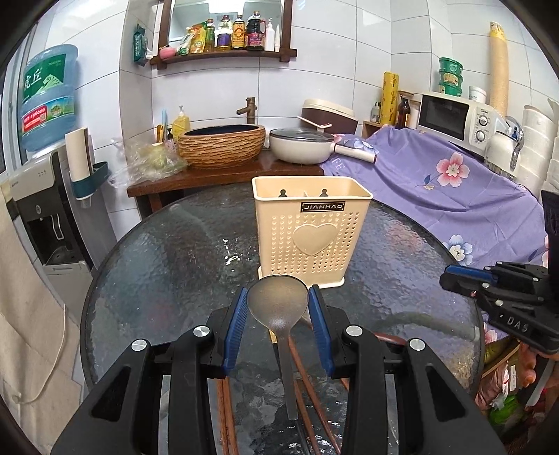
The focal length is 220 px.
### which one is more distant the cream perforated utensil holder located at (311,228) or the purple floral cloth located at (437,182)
The purple floral cloth.

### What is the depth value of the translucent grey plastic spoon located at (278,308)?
12.8 centimetres.

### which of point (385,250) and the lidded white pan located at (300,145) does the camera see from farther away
The lidded white pan located at (300,145).

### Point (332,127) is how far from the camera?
92.9 centimetres.

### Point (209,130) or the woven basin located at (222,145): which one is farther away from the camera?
Point (209,130).

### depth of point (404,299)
29.8 centimetres.

